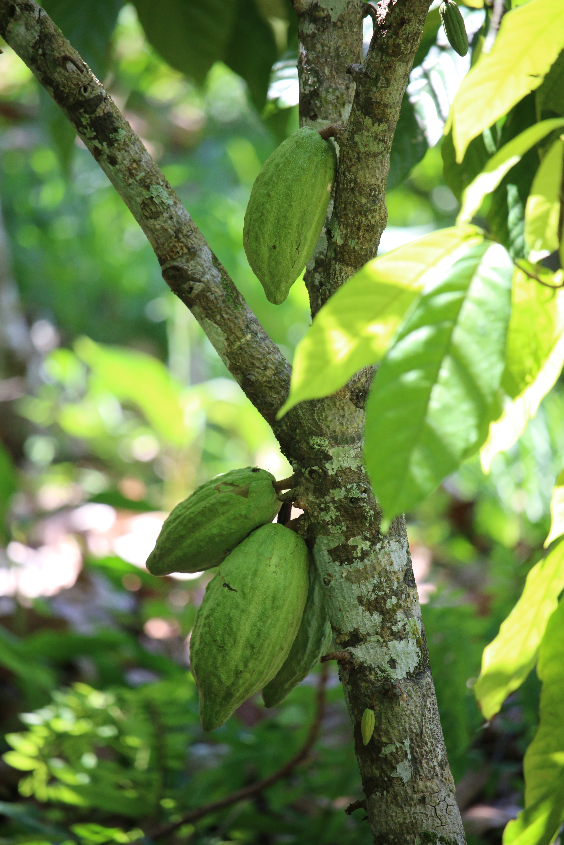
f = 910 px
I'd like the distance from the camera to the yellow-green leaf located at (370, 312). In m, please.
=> 0.589 m.
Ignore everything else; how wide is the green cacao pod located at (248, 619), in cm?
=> 8.3 cm.
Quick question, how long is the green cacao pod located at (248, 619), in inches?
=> 7.3 in.
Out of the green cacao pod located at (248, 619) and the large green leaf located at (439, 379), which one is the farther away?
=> The green cacao pod.
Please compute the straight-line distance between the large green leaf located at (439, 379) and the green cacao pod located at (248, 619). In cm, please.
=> 30.0 cm.
